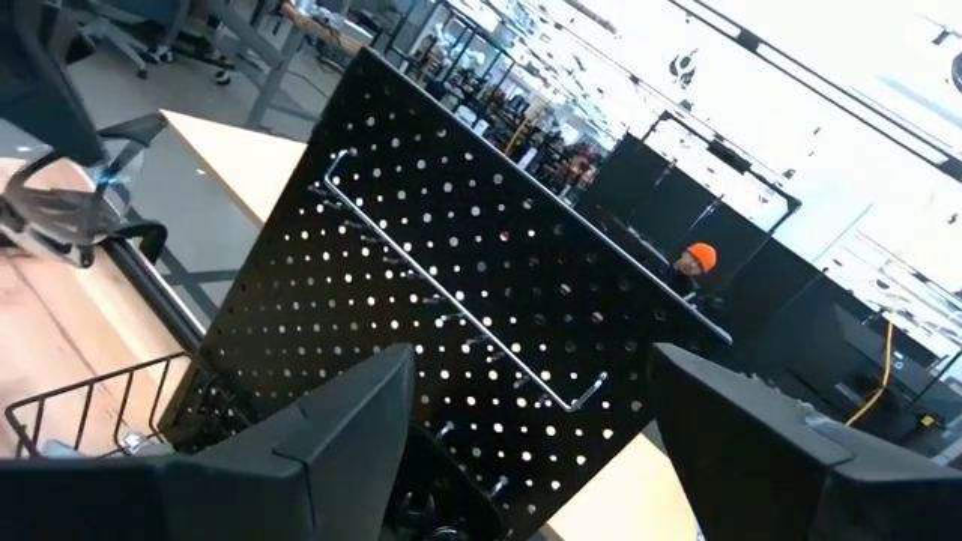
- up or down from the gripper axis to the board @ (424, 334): down
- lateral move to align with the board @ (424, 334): 5.2 centimeters to the left
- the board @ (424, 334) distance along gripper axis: 20.5 centimeters
